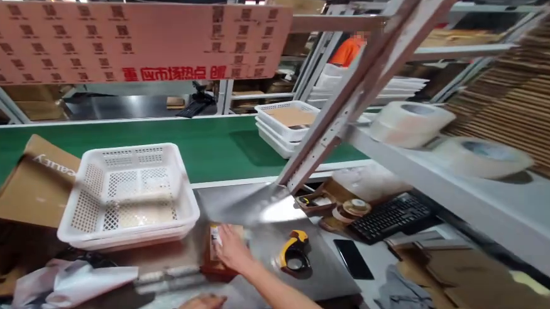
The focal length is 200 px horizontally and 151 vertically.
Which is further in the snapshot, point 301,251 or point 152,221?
point 301,251

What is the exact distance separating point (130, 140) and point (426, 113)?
141.0 cm

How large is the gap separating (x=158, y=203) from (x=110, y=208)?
0.16 metres

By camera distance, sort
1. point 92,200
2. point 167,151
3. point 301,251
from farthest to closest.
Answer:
point 301,251, point 167,151, point 92,200

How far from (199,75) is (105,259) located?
0.77 m

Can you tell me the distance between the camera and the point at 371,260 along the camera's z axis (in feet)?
3.12

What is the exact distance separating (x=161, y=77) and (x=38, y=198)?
1.722 ft

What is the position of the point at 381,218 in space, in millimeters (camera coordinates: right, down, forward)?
(772, 668, 1888)

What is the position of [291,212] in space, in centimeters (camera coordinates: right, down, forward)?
(7.3, 37.6, 103.3)

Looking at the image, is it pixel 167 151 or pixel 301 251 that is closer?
pixel 167 151

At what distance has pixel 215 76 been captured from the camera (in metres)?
0.57

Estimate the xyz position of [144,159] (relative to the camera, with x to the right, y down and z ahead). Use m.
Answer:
(-0.527, 0.023, 0.710)

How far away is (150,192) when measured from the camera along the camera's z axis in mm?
625

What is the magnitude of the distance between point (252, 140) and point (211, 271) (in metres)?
1.26

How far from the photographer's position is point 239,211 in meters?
1.00

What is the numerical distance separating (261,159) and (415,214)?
54.84 inches

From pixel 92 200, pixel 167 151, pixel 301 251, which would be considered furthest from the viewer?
pixel 301 251

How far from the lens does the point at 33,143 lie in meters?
0.38

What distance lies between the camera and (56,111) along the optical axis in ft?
4.07

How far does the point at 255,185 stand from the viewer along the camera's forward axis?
3.803 feet

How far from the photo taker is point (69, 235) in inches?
12.50

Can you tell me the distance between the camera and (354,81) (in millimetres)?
914
